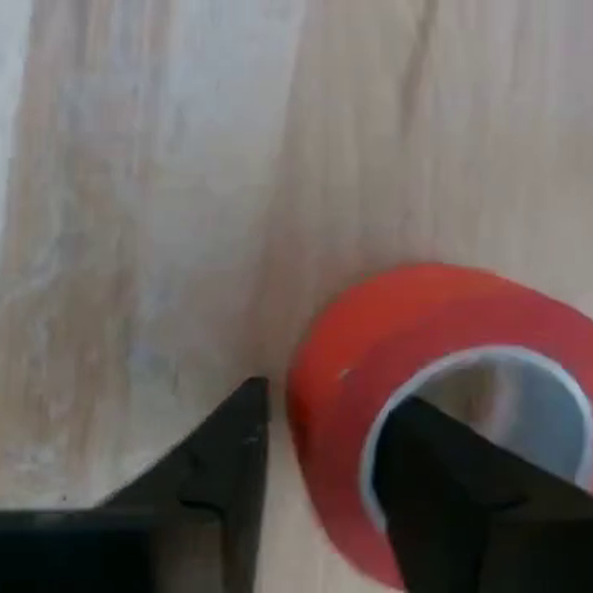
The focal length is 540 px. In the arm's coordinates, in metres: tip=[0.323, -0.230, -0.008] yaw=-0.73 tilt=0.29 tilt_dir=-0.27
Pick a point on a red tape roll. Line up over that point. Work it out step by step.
Red tape roll: pixel (432, 312)
Spot straight below the gripper: (312, 395)
Offset right in the image ≈ 0.009 m
Offset up in the image ≈ 0.023 m
Image right, in the arm's axes = (cos(yaw), sin(yaw)) = (cos(-0.73), sin(-0.73)) = (0.745, -0.667)
Image up, in the arm's axes = (-sin(yaw), cos(yaw)) = (0.667, 0.745)
Move = offset right × image right + offset up × image up = 0.009 × (0.745, -0.667) + 0.023 × (0.667, 0.745) = (0.022, 0.011) m
Goal = tip + move = (0.323, -0.230) + (0.022, 0.011) = (0.345, -0.219) m
Length of the move = √(0.022² + 0.011²) = 0.025 m
Lined up before the move (within 0.02 m)? 0.025 ≥ 0.02, so no
